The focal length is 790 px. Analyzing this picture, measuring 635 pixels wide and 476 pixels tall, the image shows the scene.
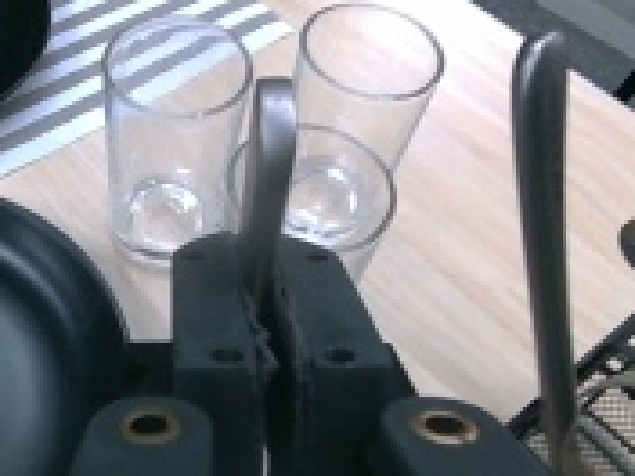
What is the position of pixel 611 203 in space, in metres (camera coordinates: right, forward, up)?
(0.162, 0.478, 0.019)

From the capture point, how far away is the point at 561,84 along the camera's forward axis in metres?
0.189

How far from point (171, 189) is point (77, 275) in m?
0.057

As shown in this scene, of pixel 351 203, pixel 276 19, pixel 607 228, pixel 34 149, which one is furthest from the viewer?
pixel 276 19

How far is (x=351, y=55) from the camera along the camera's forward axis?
15.02 inches

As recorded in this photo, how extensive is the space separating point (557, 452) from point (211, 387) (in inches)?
6.95

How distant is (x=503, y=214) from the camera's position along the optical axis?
1.498ft

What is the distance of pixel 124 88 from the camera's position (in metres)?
0.344

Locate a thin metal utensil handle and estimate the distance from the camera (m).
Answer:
[268, 164], 0.092 m

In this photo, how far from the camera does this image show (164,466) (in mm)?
64

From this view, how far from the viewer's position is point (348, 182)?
32.0cm

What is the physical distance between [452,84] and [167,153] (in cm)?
25.3

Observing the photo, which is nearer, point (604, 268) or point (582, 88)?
point (604, 268)

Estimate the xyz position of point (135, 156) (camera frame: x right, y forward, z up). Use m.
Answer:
(-0.077, 0.323, 0.034)

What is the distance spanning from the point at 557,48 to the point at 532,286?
0.058 m

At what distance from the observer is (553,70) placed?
18.5 cm

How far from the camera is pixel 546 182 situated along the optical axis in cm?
19.3

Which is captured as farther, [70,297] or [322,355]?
[70,297]
